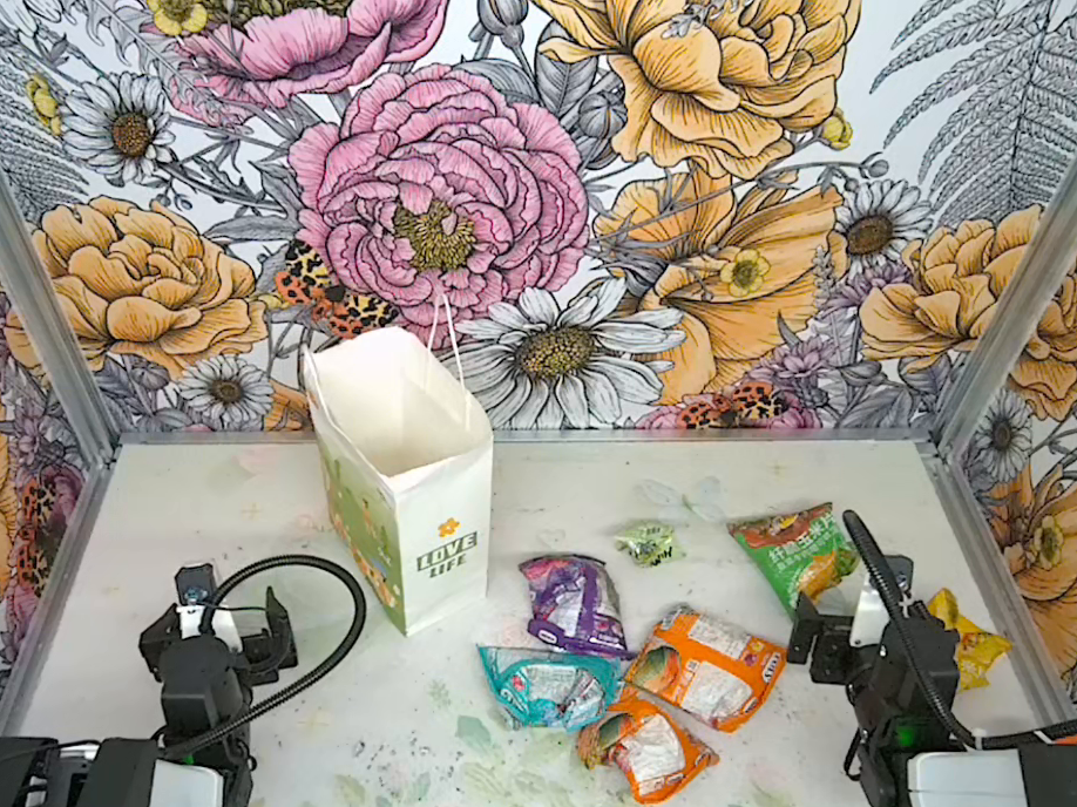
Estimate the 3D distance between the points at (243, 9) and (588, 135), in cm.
36.4
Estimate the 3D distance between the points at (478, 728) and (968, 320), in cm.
80.9
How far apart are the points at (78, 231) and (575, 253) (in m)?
0.579
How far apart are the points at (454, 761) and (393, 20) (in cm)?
74.5
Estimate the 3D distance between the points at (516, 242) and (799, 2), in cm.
36.9
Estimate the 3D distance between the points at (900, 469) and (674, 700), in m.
0.519
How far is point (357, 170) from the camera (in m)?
0.979
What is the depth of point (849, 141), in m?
0.954
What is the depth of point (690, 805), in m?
0.907
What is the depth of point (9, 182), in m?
0.984
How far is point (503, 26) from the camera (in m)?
0.872
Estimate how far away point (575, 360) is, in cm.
118.1
